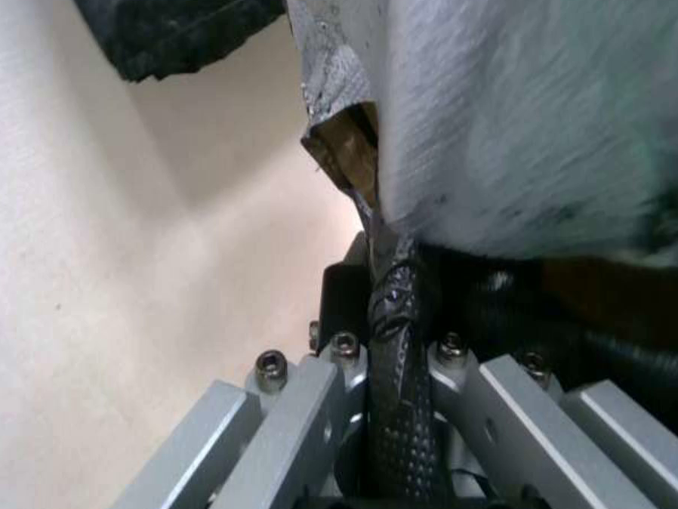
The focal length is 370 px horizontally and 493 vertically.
**Question:** Estimate the depth separation of the bag at (392, 316) relative to the spot at pixel (500, 421).
**Answer:** Approx. 2.3cm

**Question:** Tell me how far into the scene the spot at pixel (119, 286) sits, measured from the camera.
**Answer:** Approx. 25.0cm

**Question:** Please report the distance between the lens and the spot at pixel (16, 178).
**Answer:** Approx. 19.8cm

**Question:** Which is closest to the camera between the spot at pixel (149, 69) and the spot at pixel (101, 417)?
**Answer:** The spot at pixel (149, 69)

**Question:** So how far is the bag at (392, 316) from the spot at pixel (500, 421)?
**Answer:** Approx. 3.4cm

**Question:** checking depth order, the spot at pixel (257, 282) or the spot at pixel (385, 410) nearer the camera?
**Answer:** The spot at pixel (385, 410)

**Question:** So how far is the spot at pixel (257, 282) from the spot at pixel (119, 286)?
**Answer:** Approx. 10.5cm

**Question:** I want to know how far the spot at pixel (149, 69) is from the spot at pixel (16, 178).
**Answer:** Approx. 10.8cm

